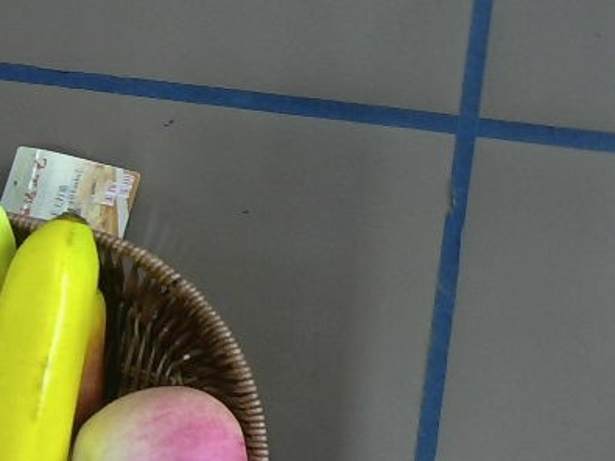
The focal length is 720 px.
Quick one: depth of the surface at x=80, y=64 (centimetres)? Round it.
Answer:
about 40 centimetres
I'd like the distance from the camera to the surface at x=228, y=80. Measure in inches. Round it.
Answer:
about 15 inches
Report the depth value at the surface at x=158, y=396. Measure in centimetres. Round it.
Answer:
about 33 centimetres
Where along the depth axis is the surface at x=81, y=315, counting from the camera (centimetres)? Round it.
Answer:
about 32 centimetres
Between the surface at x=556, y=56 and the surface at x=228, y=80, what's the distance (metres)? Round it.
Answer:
about 0.18 metres
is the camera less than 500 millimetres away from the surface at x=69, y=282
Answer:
yes
